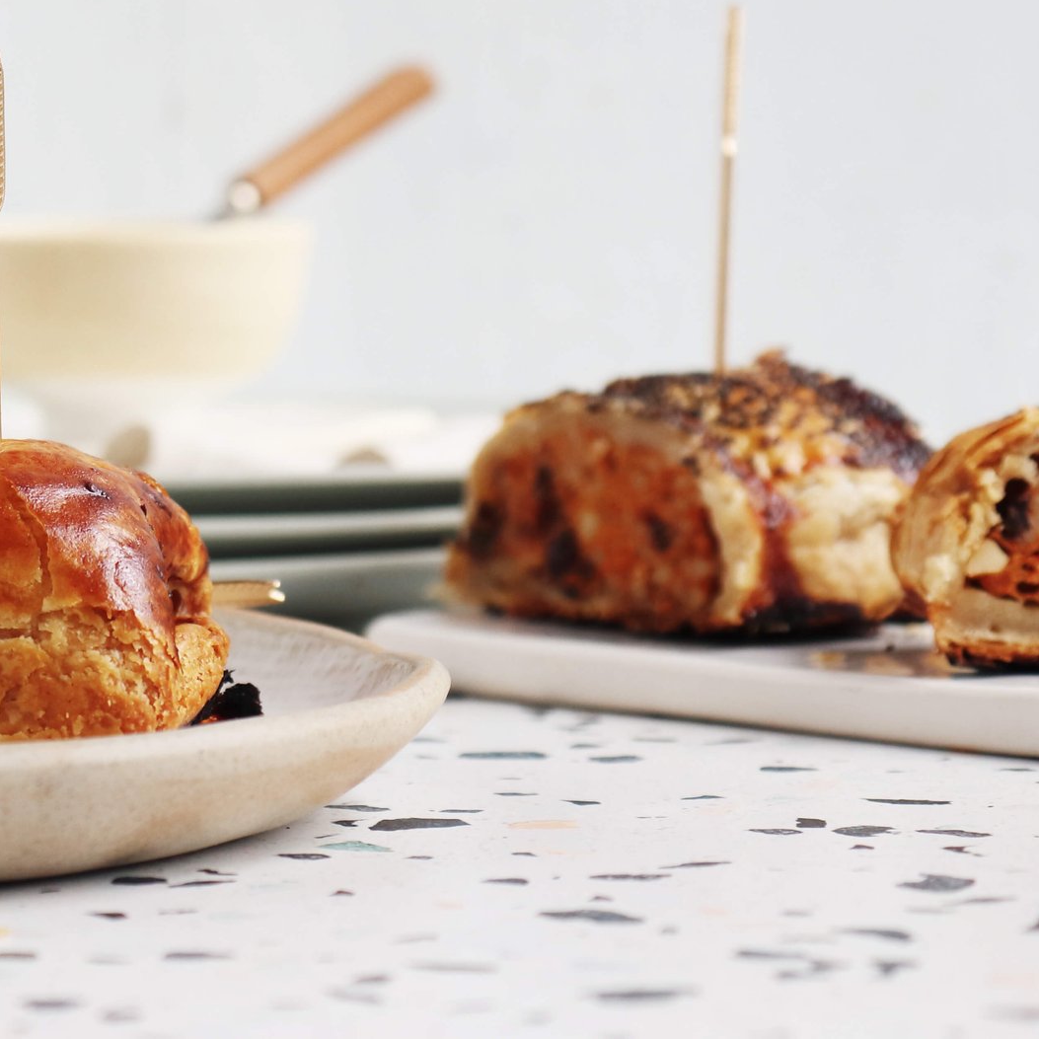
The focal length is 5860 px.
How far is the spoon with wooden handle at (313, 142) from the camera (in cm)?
126.6
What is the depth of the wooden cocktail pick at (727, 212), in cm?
103.8
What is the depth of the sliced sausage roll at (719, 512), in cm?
100.0
